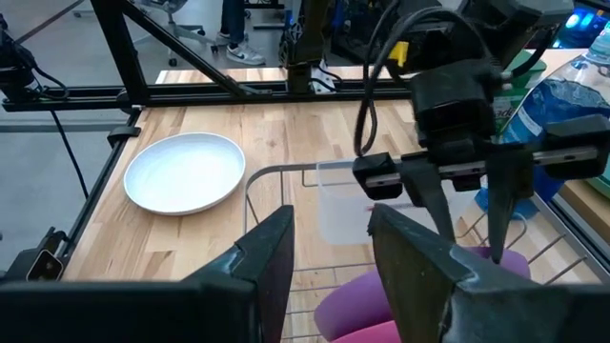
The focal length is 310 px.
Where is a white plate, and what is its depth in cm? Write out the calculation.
Location: (185, 172)
Endpoints: (125, 174), (243, 174)
Span in the image = 243 - 125 = 118 px
Real span: about 19.0 cm
Depth = focal length * real span / span in the image = 310 * 19.0 / 118 = 49.9 cm
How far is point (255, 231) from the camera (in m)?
0.084
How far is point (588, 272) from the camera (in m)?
0.430
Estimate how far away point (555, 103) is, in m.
0.382
